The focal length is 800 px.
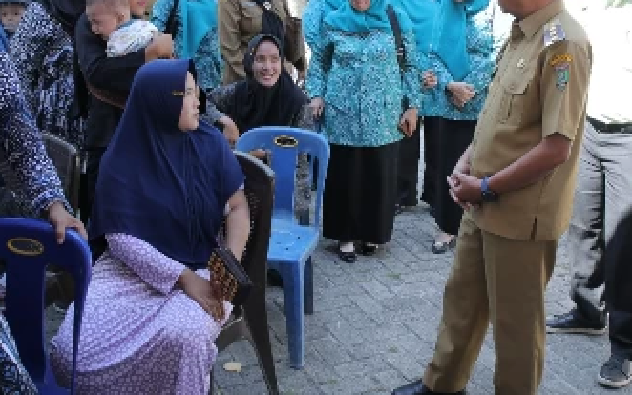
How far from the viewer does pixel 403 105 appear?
481cm

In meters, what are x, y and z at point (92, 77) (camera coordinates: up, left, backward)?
(0.49, 0.90, -3.29)

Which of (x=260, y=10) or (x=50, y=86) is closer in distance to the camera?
(x=50, y=86)

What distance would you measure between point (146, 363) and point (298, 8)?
9411mm

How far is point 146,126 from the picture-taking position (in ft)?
8.88

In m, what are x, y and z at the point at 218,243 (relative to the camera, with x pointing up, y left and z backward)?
(-0.16, 0.34, -2.87)

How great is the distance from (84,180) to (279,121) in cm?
114

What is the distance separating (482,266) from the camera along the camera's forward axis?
9.44ft

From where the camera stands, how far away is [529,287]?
2712 millimetres

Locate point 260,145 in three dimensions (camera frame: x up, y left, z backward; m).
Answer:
(0.25, 0.26, -3.83)

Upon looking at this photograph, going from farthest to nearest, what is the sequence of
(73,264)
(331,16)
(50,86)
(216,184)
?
(331,16) → (50,86) → (216,184) → (73,264)

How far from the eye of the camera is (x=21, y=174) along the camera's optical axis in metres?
2.50

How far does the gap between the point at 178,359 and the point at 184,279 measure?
28 cm

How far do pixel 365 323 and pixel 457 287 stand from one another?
1.05 meters

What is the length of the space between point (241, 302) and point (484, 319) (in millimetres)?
913

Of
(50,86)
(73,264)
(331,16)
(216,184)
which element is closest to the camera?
(73,264)

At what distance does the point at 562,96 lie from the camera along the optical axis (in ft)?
7.92

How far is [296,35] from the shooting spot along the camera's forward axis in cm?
516

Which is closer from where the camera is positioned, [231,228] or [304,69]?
[231,228]

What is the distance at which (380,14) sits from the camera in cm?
456

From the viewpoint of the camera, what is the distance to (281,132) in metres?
3.80

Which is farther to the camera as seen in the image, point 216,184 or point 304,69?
point 304,69

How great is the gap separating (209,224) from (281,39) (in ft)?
7.49
